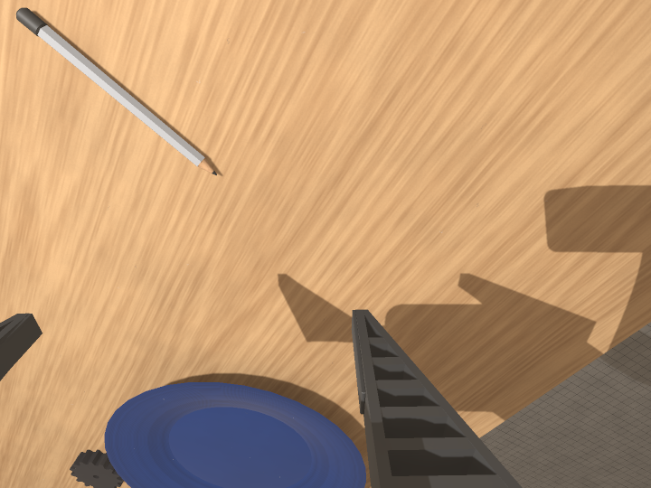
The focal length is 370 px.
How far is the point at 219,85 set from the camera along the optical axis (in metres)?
0.187

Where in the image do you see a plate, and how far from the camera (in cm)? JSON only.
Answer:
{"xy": [228, 441], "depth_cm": 33.5}

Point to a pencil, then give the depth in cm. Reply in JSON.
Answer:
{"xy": [110, 87], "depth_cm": 18.5}

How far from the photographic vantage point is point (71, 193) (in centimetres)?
22.4

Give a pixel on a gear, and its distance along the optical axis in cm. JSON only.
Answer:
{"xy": [95, 470], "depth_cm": 36.1}

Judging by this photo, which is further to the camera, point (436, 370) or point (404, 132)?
point (436, 370)

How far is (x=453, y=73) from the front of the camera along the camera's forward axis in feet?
0.582

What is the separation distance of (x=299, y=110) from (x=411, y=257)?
110 millimetres

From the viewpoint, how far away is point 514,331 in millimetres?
253

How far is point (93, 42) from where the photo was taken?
0.182 m

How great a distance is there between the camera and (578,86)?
0.176 m

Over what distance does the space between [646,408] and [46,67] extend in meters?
1.608

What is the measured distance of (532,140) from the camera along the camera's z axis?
0.624 feet

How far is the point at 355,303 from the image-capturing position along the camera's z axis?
0.823ft

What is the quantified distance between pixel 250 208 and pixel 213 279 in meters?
0.062

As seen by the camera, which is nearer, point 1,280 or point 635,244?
point 635,244

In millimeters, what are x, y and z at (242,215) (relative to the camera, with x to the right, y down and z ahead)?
(-50, -17, 224)

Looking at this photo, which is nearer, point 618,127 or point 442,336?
point 618,127

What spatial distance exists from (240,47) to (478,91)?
11.8 centimetres

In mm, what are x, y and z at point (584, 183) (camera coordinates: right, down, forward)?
(140, -33, 199)
